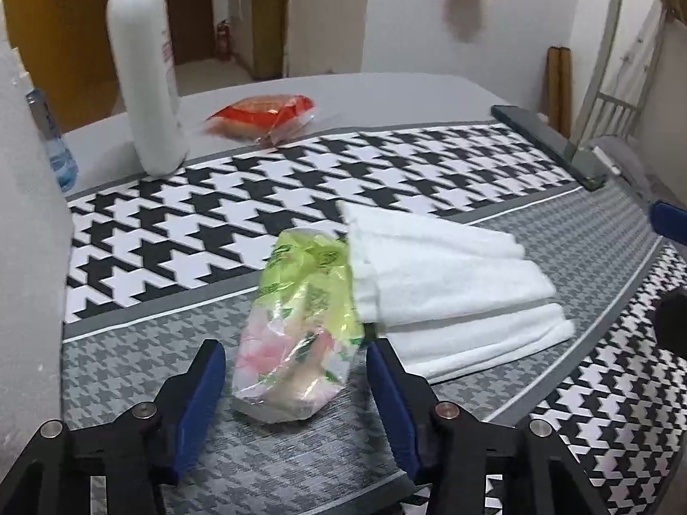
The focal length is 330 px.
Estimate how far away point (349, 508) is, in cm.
9.4
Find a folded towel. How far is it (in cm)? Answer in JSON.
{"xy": [449, 294], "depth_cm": 13.2}
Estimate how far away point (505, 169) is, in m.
0.246
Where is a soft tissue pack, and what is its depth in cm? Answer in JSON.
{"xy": [300, 331], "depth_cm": 10.9}
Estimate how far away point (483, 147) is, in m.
0.270
